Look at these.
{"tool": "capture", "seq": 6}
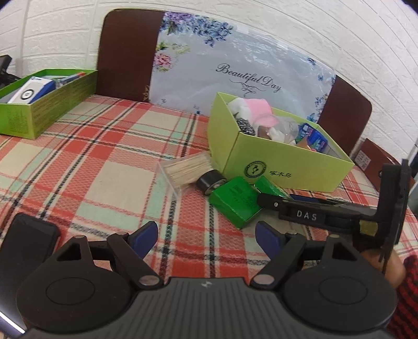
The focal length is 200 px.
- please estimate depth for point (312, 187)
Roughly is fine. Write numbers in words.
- Thirty-four centimetres
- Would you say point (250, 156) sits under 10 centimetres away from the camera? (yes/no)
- No
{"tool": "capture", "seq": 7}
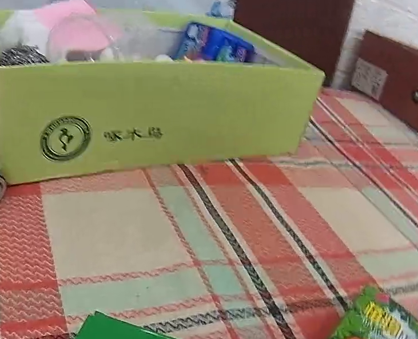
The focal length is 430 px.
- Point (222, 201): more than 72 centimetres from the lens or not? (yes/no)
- No
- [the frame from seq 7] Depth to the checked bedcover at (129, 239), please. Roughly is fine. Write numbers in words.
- Twenty-five centimetres
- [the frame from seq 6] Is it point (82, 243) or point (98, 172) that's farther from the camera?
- Point (98, 172)
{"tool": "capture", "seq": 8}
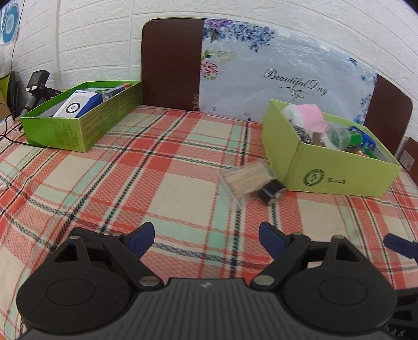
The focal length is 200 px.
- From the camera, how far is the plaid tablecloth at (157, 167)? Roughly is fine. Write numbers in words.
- Twenty-nine centimetres
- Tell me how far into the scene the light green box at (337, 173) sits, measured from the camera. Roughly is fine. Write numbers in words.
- Twenty-five centimetres
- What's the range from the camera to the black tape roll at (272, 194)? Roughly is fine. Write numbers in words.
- Twenty-four centimetres
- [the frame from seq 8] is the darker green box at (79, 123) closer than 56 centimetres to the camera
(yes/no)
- Yes
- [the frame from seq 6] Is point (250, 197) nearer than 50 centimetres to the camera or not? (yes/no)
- Yes
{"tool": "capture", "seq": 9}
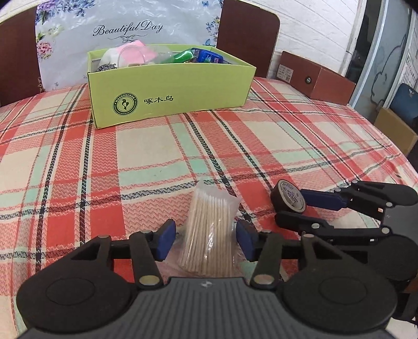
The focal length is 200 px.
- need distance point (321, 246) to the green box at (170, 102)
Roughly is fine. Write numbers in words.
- Twenty-seven centimetres
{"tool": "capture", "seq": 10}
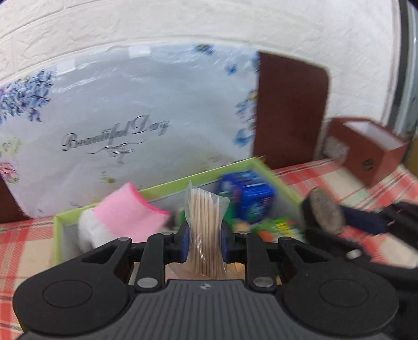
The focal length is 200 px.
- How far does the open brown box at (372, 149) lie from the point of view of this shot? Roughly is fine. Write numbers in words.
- Thirty-three centimetres
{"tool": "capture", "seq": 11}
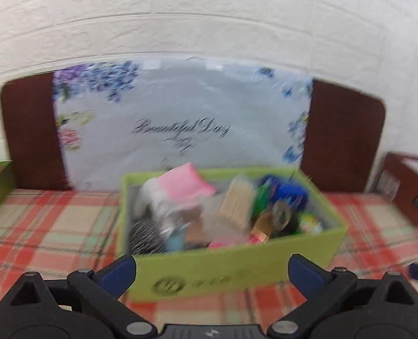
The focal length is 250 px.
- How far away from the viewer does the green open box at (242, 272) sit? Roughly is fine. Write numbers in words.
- Twenty-six centimetres
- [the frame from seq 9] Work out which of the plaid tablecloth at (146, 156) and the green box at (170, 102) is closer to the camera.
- The plaid tablecloth
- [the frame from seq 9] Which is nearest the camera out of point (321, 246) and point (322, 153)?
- Point (321, 246)
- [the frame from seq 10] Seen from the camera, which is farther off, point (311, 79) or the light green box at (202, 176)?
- Point (311, 79)
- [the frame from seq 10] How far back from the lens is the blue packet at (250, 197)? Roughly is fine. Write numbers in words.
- Twenty-two centimetres
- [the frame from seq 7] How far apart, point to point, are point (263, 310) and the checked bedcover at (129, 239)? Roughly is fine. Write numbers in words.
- Nine centimetres
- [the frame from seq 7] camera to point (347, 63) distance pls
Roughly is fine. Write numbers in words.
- Sixty-nine centimetres
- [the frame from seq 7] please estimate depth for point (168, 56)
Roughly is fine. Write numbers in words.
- Forty-four centimetres
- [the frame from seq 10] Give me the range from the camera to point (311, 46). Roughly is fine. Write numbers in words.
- Thirty-one centimetres
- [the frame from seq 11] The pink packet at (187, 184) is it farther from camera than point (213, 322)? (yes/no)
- Yes
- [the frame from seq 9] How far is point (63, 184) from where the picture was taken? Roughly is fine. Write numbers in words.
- Seventeen centimetres
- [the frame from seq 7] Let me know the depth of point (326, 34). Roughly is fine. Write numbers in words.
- Sixty-three centimetres
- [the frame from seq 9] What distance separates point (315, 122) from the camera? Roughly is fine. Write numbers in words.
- Thirty-nine centimetres
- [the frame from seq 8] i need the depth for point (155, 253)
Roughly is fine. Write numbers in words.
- Nineteen centimetres
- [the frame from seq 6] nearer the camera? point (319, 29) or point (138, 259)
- Point (138, 259)
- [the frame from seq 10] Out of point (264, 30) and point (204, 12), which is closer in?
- Point (204, 12)
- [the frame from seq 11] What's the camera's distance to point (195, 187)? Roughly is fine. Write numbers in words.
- Thirty-four centimetres
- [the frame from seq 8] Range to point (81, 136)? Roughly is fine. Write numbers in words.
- Twenty-eight centimetres
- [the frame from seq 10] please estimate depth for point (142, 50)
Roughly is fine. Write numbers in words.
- Twenty-two centimetres
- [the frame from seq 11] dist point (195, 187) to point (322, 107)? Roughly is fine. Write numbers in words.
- Thirty centimetres
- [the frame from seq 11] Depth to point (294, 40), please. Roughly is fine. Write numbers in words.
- Forty centimetres
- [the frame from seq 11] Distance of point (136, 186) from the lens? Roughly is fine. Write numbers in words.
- Thirty-five centimetres
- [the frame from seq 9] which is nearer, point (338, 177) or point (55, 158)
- Point (55, 158)
